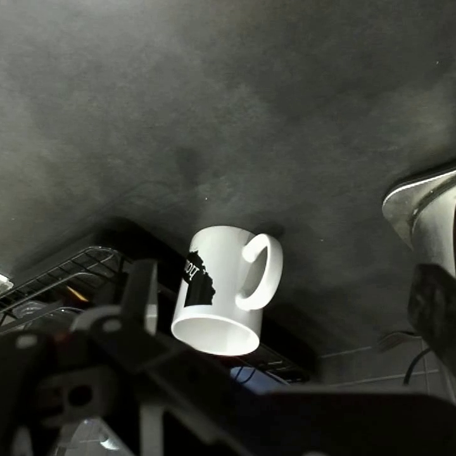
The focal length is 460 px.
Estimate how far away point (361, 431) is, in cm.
8.4
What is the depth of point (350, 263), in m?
0.49
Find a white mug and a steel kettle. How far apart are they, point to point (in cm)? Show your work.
White mug: at (225, 272), depth ~ 44.9 cm
Steel kettle: at (434, 221), depth ~ 37.1 cm
Offset across the image ~ 16.9 cm
Depth offset = 44.9 - 37.1 = 7.8 cm
Straight-line distance = sqrt(offset across the image**2 + depth offset**2) = sqrt(16.9**2 + 7.8**2) = 18.6 cm
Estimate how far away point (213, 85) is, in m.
0.35
